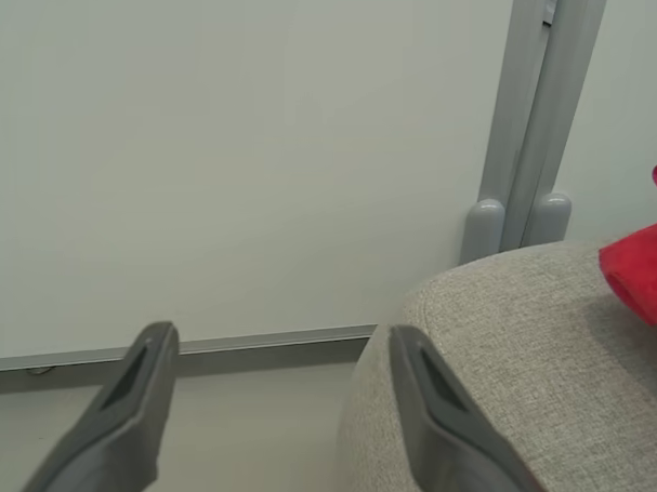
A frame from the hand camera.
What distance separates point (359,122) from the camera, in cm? I'd say 51.8 cm.
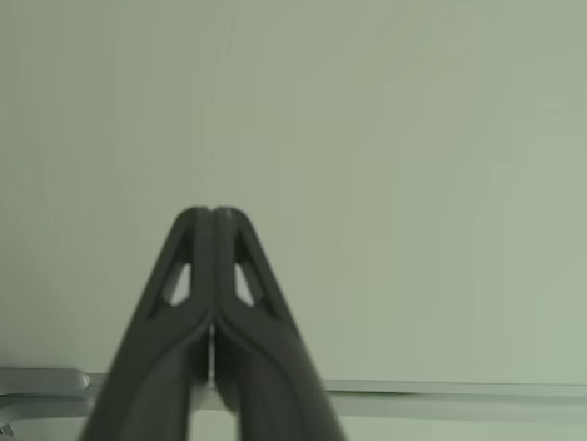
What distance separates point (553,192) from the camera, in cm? I'd say 67.3 cm.
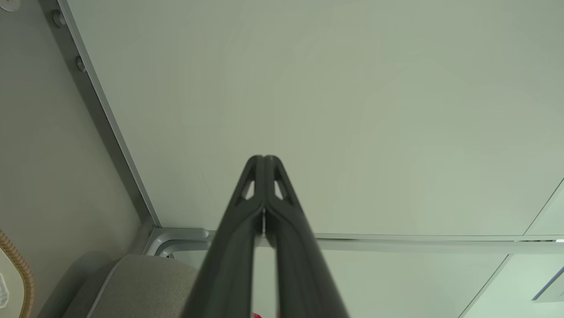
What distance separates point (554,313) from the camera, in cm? I'd say 100.6 cm.
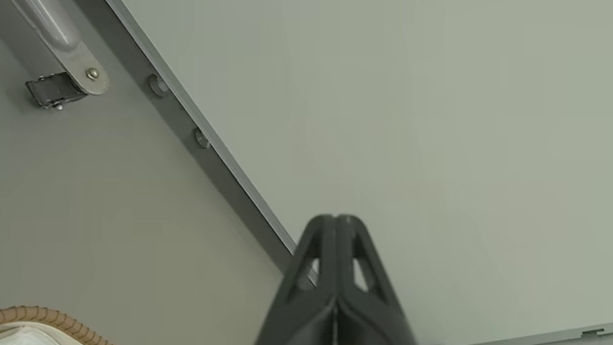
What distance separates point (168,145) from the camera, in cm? I'd say 74.6 cm.
